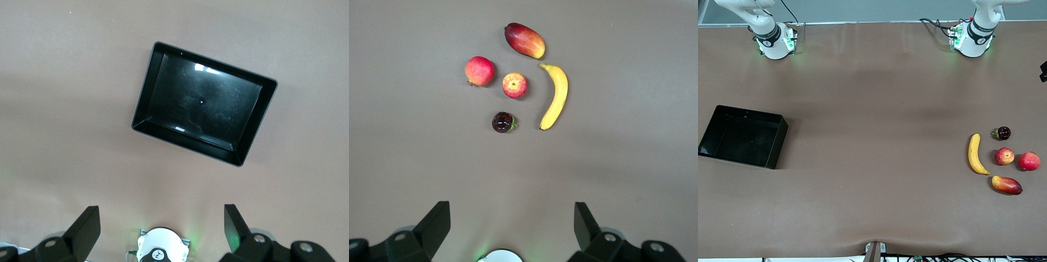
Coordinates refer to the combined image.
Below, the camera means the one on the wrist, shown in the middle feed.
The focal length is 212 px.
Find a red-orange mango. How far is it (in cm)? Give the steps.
Position in the image: (524, 41)
Edge pixels: (505, 30), (544, 50)
Span in pixels = √((544 − 505)² + (50 − 30)²) = 44 px
Real span ≈ 11.9 cm
Distance = focal length × real span / span in pixels = 212 × 11.9 / 44 = 57.3 cm
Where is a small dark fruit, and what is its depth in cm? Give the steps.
Position in the image: (503, 122)
Edge pixels: (493, 128), (513, 116)
Span in pixels = √((513 − 493)² + (128 − 116)²) = 23 px
Real span ≈ 6.8 cm
Distance = focal length × real span / span in pixels = 212 × 6.8 / 23 = 62.7 cm
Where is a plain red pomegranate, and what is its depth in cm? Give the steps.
Position in the image: (479, 71)
Edge pixels: (464, 71), (494, 71)
Span in pixels = 494 − 464 = 30 px
Real span ≈ 8.1 cm
Distance = focal length × real span / span in pixels = 212 × 8.1 / 30 = 57.2 cm
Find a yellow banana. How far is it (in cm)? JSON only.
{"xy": [555, 98], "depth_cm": 59.2}
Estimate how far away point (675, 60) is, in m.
0.58
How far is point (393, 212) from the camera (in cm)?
73.6
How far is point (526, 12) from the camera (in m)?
0.59
